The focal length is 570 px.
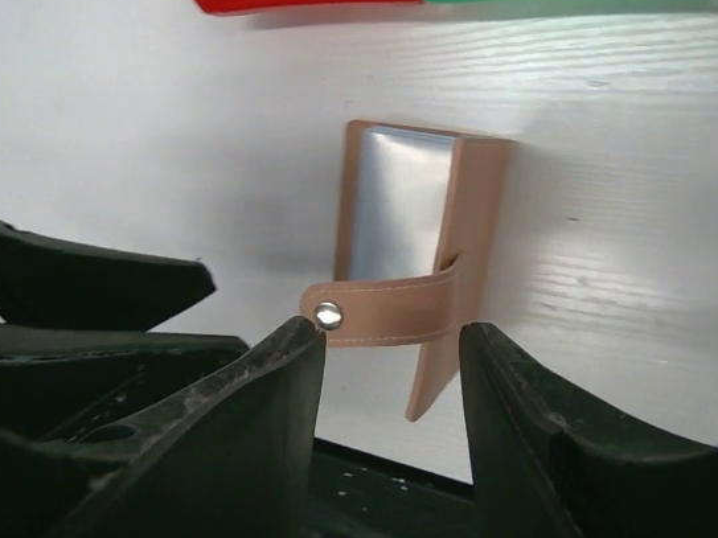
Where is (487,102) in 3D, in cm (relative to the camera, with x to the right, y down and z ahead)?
(5.7, -7.4, 25.0)

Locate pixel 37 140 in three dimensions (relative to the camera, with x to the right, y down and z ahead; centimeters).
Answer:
(-23.1, -9.3, 42.5)

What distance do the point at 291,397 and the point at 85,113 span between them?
355mm

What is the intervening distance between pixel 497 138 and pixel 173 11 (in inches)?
8.20

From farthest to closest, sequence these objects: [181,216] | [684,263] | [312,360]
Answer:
[181,216]
[684,263]
[312,360]

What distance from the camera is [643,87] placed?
21.6 centimetres

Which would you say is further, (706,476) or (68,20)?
(68,20)

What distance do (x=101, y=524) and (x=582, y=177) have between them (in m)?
0.229

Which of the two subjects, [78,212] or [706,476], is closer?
[706,476]

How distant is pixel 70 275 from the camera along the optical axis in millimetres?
239

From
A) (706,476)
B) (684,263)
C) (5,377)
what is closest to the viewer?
(706,476)

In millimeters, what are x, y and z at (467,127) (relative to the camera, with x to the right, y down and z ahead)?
(50, -65, 257)

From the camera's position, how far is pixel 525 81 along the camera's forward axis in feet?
0.785

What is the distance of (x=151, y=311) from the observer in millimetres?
257

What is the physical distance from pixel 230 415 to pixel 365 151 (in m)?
0.216

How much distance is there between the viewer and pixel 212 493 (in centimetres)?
6.4

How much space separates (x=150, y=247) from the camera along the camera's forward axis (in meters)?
0.388

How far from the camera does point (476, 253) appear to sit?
24.6cm

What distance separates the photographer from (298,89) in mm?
300

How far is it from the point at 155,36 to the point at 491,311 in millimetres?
254

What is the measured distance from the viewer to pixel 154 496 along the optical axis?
51 millimetres

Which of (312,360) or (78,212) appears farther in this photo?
(78,212)

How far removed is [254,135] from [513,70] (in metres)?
0.149
